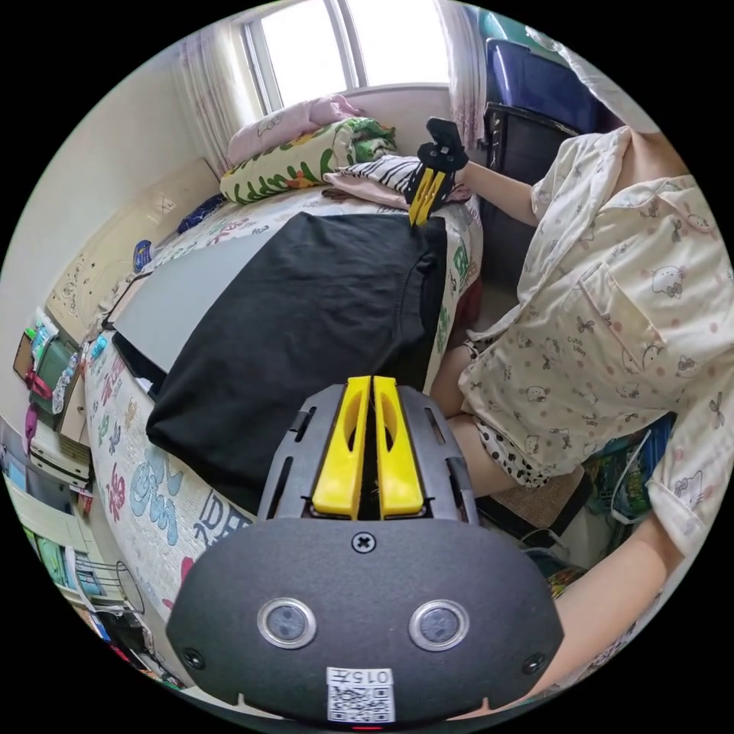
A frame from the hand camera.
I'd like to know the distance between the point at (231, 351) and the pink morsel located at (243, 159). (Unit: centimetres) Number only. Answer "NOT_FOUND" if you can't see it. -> NOT_FOUND
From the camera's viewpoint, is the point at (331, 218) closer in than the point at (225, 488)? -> No
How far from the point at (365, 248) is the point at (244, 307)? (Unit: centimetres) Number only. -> 26.5
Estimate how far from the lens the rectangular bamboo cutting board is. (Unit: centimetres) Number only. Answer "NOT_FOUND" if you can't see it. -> NOT_FOUND
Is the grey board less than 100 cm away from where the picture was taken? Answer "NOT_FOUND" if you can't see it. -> Yes
